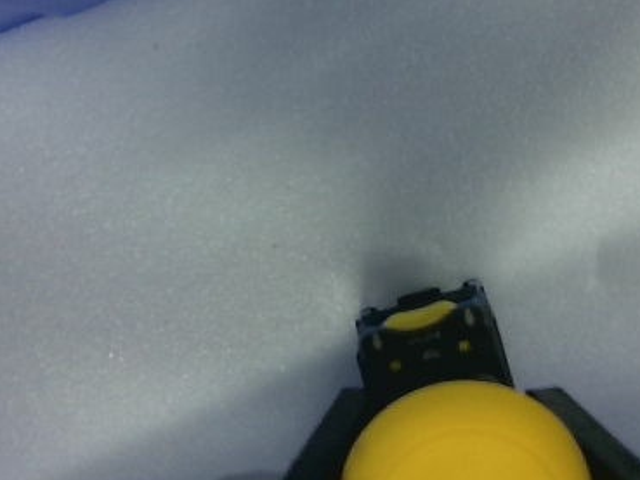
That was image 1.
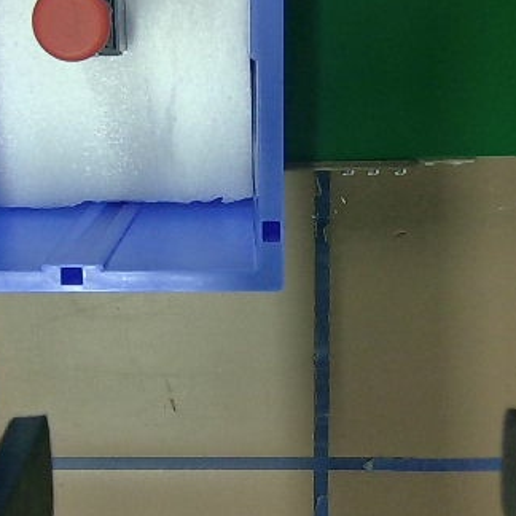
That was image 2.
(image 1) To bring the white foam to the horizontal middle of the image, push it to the left.
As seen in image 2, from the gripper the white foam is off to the left.
